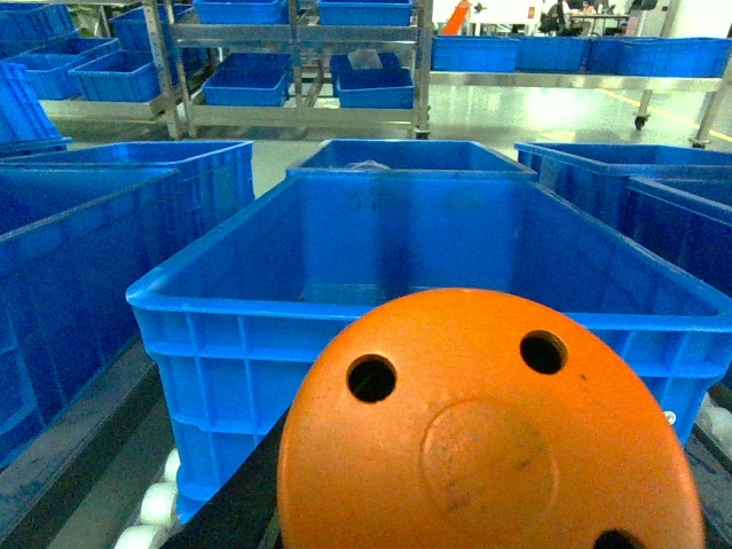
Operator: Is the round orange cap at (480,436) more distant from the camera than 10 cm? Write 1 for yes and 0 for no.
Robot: 0
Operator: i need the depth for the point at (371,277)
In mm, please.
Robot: 661 mm
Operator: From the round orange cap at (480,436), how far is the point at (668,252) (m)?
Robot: 0.597 m
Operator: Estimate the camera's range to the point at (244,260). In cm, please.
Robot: 39.7 cm
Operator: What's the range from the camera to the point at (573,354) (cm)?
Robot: 7.4 cm
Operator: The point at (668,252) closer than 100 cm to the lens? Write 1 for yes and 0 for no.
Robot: 1
